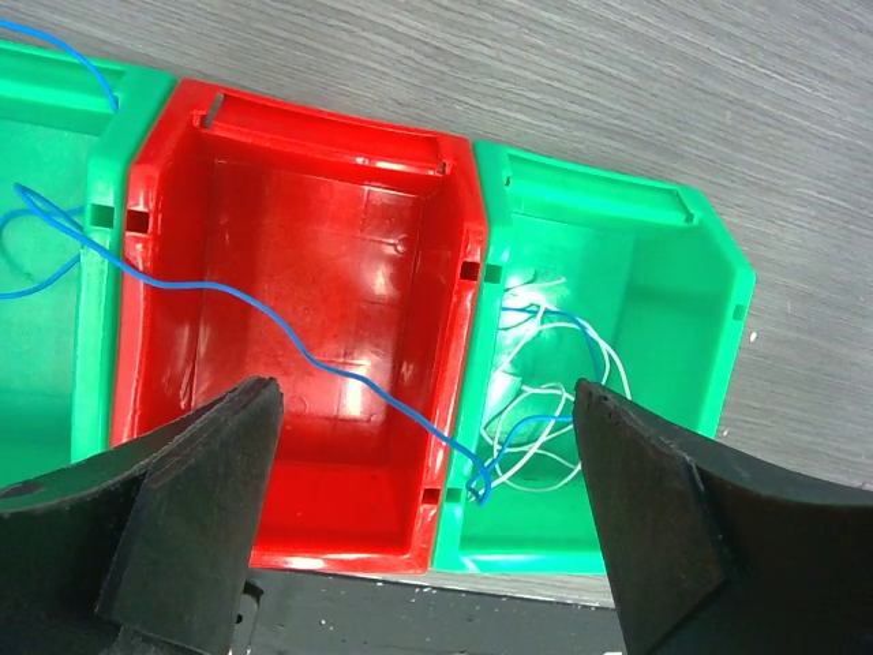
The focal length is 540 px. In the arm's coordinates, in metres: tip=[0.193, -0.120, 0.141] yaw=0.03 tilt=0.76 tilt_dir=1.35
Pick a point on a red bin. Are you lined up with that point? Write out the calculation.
Red bin: at (347, 221)
Where the gripper would land if lowered vertically: (371, 332)
Error right in the image ~ -0.011 m
Error up in the image ~ 0.054 m
Image right, in the arm's axes = (cos(yaw), sin(yaw)) = (cos(0.03), sin(0.03)) = (1.000, 0.030)
Image up, in the arm's axes = (-sin(yaw), cos(yaw)) = (-0.030, 1.000)
Move = error right * image right + error up * image up = -0.011 * (1.000, 0.030) + 0.054 * (-0.030, 1.000) = (-0.013, 0.054) m
Target = tip + move = (0.193, -0.120) + (-0.013, 0.054) = (0.180, -0.066) m
Distance to move = sqrt((-0.013)**2 + 0.054**2) = 0.056 m
Lined up (within 0.02 m)? 0.056 >= 0.02, so no
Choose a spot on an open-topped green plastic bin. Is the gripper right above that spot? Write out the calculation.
Open-topped green plastic bin: at (632, 255)
Where the gripper would land if lowered vertically: (371, 332)
Error right in the image ~ 0.141 m
Error up in the image ~ 0.038 m
Image right, in the arm's axes = (cos(yaw), sin(yaw)) = (cos(0.03), sin(0.03)) = (1.000, 0.030)
Image up, in the arm's axes = (-sin(yaw), cos(yaw)) = (-0.030, 1.000)
Move = error right * image right + error up * image up = 0.141 * (1.000, 0.030) + 0.038 * (-0.030, 1.000) = (0.140, 0.042) m
Target = tip + move = (0.193, -0.120) + (0.140, 0.042) = (0.333, -0.078) m
Distance to move = sqrt(0.140**2 + 0.042**2) = 0.146 m
Lined up (within 0.02 m)? 0.146 >= 0.02, so no
